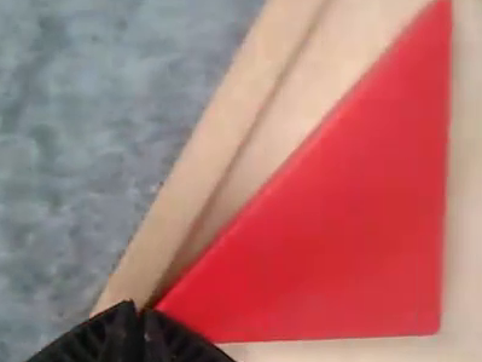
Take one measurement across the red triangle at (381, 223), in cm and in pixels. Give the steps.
Real span ≈ 4.5 cm
Opposite edges: (299, 148), (441, 277)
Span in the image = √((441 - 299)² + (277 - 148)²) = 192 px
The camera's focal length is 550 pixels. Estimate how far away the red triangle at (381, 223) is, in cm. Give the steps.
Distance = focal length · real span / span in the image = 550 · 4.5 / 192 = 12.9 cm
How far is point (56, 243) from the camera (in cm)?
13.6
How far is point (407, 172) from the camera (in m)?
0.122
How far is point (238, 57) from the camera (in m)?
0.121
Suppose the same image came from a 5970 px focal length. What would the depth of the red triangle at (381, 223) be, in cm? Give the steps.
Distance = focal length · real span / span in the image = 5970 · 4.5 / 192 = 139.9 cm
